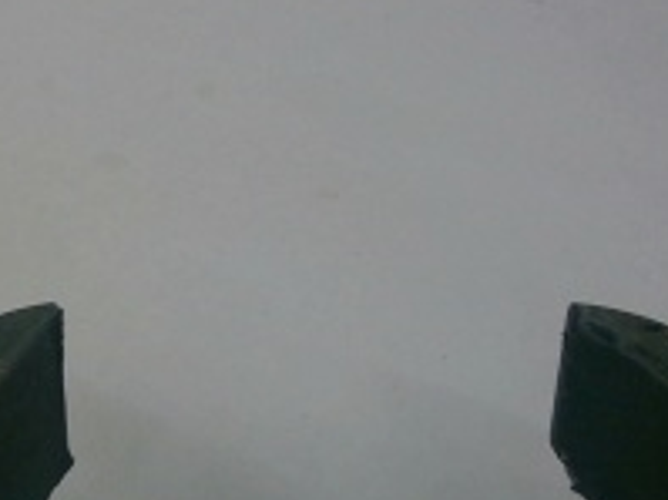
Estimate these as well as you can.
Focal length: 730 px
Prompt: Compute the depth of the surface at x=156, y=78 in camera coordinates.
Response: 22.3 cm.

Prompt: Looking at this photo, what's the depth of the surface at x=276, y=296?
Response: Looks like 16.3 cm.

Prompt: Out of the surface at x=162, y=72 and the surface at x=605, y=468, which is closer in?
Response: The surface at x=605, y=468 is the nearer one.

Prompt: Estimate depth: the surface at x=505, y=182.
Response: Estimated at 20.1 cm.

